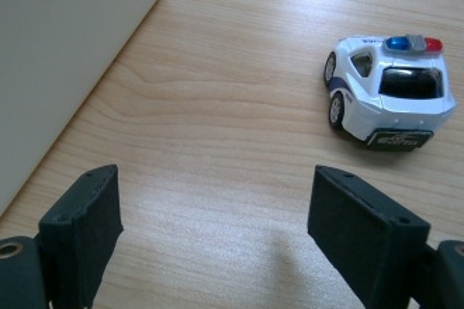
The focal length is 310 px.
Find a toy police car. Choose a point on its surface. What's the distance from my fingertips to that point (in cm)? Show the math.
Where the fingertips would meet: pixel (212, 186), depth ≈ 11.2 cm
Toy police car: pixel (385, 77), depth ≈ 12.1 cm
Ahead = object depth - fingertip depth = 12.1 - 11.2 = 0.9 cm
Right of the fingertips ≈ 7.0 cm
Down from the fingertips ≈ -4.3 cm
Total distance = √(ahead² + right² + down²) = √(0.9² + 7.0² + (-4.3)²) = 8.3 cm
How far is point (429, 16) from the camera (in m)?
0.184
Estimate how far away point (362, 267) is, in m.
0.072
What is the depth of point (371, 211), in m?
0.068
